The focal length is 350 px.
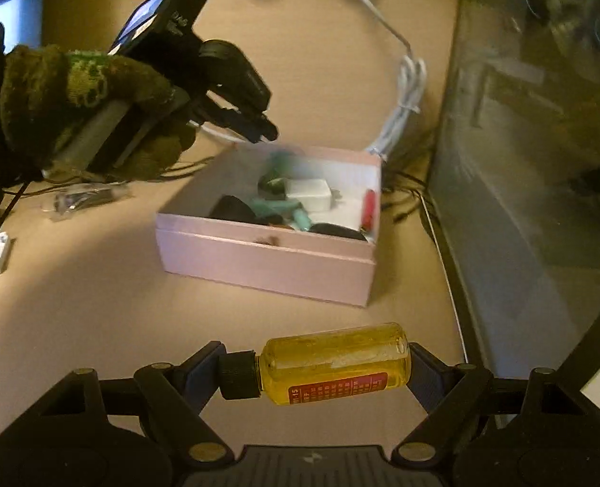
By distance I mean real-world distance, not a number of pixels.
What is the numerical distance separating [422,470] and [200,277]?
30.3 centimetres

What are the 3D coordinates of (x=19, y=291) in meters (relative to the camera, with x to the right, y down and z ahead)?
(-0.312, 0.047, 0.298)

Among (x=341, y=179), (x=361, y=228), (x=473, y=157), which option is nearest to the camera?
(x=473, y=157)

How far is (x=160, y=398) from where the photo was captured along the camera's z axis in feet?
0.237

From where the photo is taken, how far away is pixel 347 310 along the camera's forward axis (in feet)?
1.006

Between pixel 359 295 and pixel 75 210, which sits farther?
pixel 75 210

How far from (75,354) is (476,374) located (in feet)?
0.971

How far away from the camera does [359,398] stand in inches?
9.20

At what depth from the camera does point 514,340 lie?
18.1 cm

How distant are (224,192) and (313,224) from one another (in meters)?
0.126

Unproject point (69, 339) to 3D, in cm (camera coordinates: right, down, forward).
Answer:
(-20.6, 8.1, 25.7)

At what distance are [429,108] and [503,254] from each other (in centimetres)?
30.0

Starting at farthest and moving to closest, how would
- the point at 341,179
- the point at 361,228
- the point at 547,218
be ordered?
1. the point at 341,179
2. the point at 361,228
3. the point at 547,218

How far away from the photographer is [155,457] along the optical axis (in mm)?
51

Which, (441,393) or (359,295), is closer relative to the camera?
(441,393)

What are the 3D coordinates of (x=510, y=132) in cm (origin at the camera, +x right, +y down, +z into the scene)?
(15.9, -8.8, 22.7)

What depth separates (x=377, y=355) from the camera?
0.108 m

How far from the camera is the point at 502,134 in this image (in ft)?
0.787

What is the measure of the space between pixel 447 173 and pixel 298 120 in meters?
0.236

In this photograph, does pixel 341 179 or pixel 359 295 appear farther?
pixel 341 179

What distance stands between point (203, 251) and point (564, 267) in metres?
0.278

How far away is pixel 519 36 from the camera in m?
0.202

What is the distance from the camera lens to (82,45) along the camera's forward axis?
0.444 m
